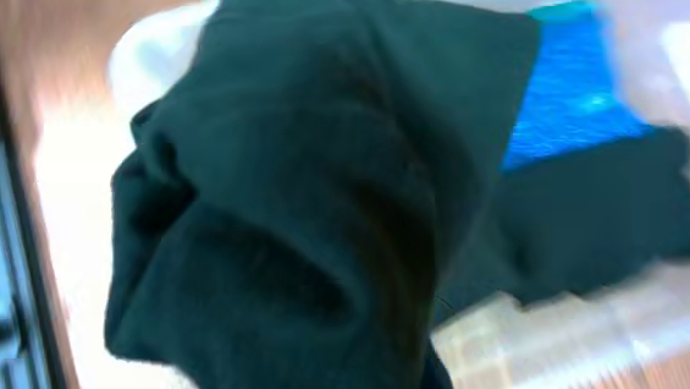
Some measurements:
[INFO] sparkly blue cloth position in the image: (570, 83)
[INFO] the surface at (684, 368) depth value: 34.7 cm.
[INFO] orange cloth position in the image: Not in view.
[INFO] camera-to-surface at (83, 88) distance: 37.6 cm.
